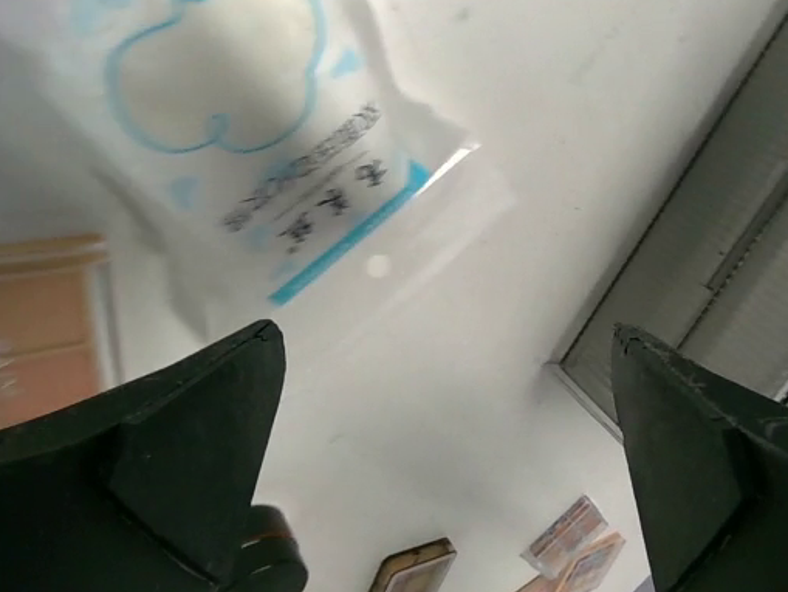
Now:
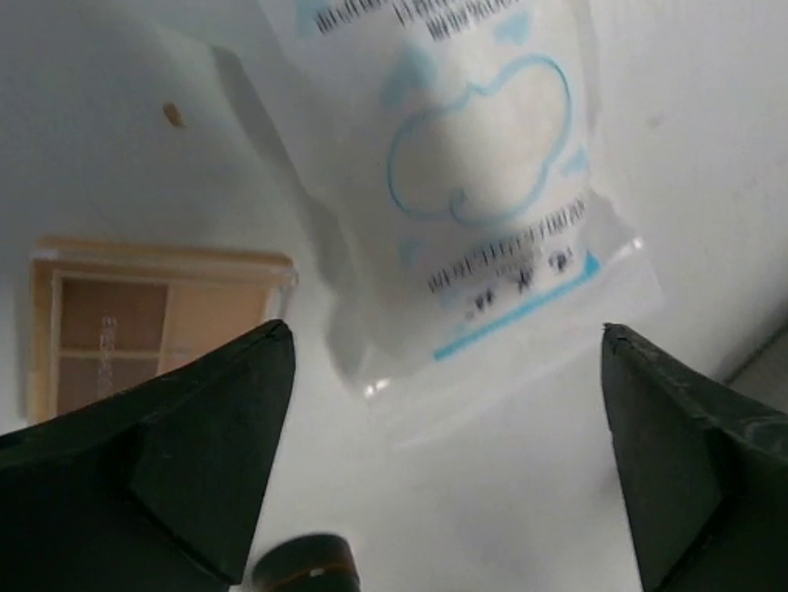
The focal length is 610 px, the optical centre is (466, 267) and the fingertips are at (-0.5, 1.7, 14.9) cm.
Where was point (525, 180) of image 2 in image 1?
[291, 92]
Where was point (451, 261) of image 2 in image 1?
[240, 195]
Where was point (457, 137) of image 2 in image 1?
[186, 55]
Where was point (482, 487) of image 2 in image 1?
[401, 424]
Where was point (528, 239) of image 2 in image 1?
[323, 156]
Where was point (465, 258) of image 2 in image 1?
[255, 189]
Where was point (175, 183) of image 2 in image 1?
out of view
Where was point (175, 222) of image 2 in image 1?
out of view
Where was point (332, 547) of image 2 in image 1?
[262, 517]
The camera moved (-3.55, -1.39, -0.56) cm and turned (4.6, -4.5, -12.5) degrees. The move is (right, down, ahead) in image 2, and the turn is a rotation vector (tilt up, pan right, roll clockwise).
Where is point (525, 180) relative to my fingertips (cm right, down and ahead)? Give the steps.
Same point in image 1: (291, 92)
Lens distortion: small
Corrected for the turn = (291, 92) rotated by (-4.6, 4.5, 12.5) degrees = (380, 119)
Parallax in x = 380 - 525 = -145 px
Pixels from centre = 380 - 466 = -86 px
Depth = (focal length * move right - pixels from centre * move ahead) / parallax = (610 * (-3.55) - (-86) * (-0.56)) / (-145) = (-2165.5 - 48.16) / (-145) = -2213.66 / (-145) = 15.3 cm
Right of the camera = (x - centre x) * depth / focal length = (525 - 466) * 15.3 / 610 = 1.5 cm
Down from the camera = (y - centre y) * depth / focal length = (180 - 267) * 15.3 / 610 = -2.2 cm
Offset = (right, down, depth) - fingertips = (1.5, -2.2, 15.3) - (-0.5, 1.7, 14.9) = (2.0, -3.9, 0.4) cm
If I closed now, would that point be between the fingertips? no
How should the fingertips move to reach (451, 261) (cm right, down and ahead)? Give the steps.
Same point in image 1: (240, 195)
Lens distortion: small
Corrected for the turn = (240, 195) rotated by (-4.6, 4.5, 12.5) degrees = (309, 205)
Parallax in x = 309 - 451 = -142 px
Pixels from centre = 309 - 466 = -157 px
Depth = (focal length * move right - pixels from centre * move ahead) / parallax = (610 * (-3.55) - (-157) * (-0.56)) / (-142) = (-2165.5 - 87.92) / (-142) = -2253.42 / (-142) = 15.9 cm
Right of the camera = (x - centre x) * depth / focal length = (451 - 466) * 15.9 / 610 = -0.4 cm
Down from the camera = (y - centre y) * depth / focal length = (261 - 267) * 15.9 / 610 = -0.2 cm
Offset = (right, down, depth) - fingertips = (-0.4, -0.2, 15.9) - (-0.5, 1.7, 14.9) = (0.1, -1.9, 1.0) cm
If I closed now, would that point be between the fingertips? no
